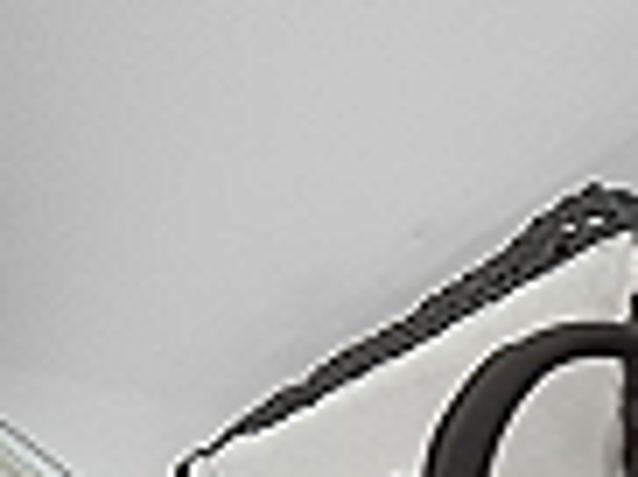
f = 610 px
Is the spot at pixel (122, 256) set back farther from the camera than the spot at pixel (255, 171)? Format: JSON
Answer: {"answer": true}
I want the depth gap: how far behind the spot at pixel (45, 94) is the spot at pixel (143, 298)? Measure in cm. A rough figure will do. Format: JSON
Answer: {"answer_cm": 16}
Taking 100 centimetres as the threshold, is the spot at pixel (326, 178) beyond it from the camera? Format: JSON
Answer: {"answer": false}
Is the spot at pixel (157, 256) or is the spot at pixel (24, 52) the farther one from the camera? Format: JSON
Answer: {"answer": "spot at pixel (157, 256)"}
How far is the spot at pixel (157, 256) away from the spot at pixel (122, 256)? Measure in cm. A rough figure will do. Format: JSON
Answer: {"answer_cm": 6}
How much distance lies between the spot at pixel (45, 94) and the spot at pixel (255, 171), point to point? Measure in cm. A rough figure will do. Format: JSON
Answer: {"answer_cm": 24}
